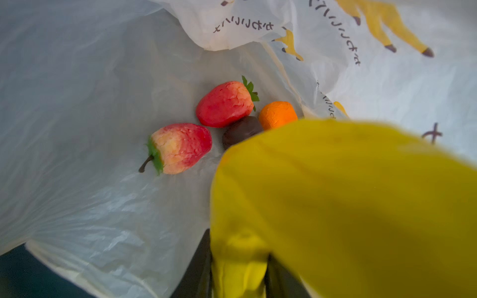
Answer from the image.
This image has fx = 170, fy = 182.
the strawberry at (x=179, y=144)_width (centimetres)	7
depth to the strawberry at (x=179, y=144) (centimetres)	17
